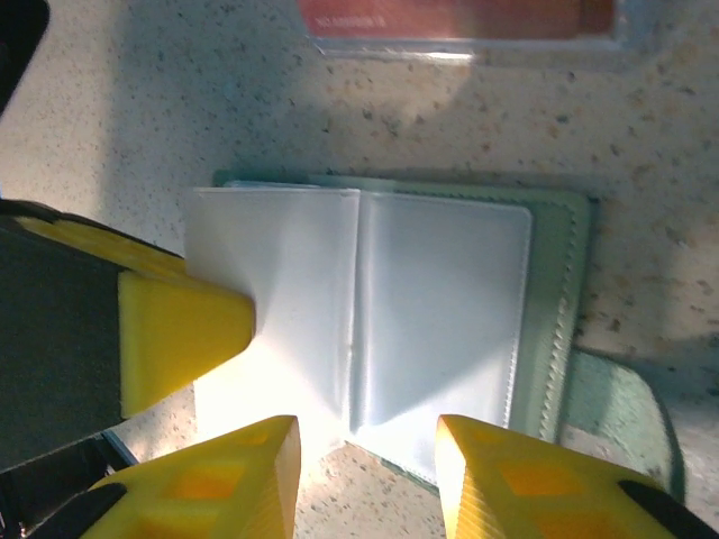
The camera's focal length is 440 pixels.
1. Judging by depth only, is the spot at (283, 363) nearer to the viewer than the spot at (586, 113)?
No
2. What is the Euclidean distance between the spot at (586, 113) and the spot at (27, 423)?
14.8 centimetres
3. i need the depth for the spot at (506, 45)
11.1 centimetres
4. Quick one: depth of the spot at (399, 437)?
15.2 centimetres
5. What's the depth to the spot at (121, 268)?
10.1 centimetres
